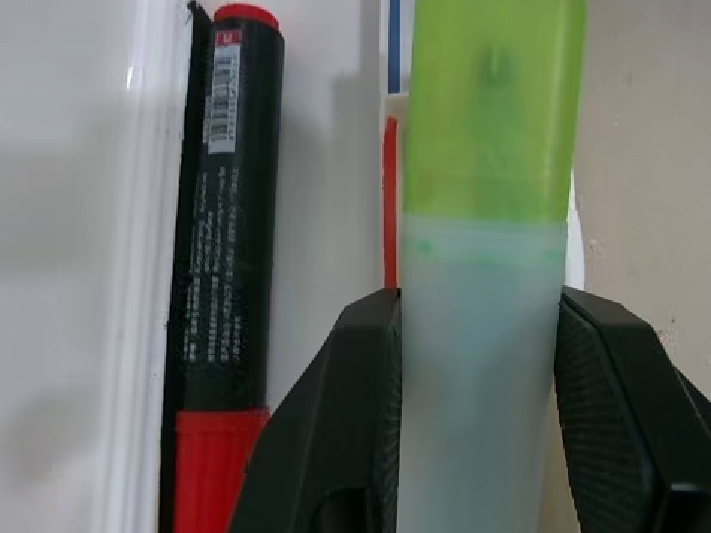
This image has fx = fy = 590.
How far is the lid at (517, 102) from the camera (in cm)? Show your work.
Real span ≈ 2.7 cm
Edges: (409, 94), (577, 107)
Span in pixels = sqrt((577 - 409)^2 + (107 - 94)^2) = 169 px
Depth = focal length * real span / span in pixels = 590 * 2.7 / 169 = 9.4 cm
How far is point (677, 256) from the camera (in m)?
0.120
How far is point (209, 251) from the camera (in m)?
0.129
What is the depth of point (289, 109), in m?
0.148
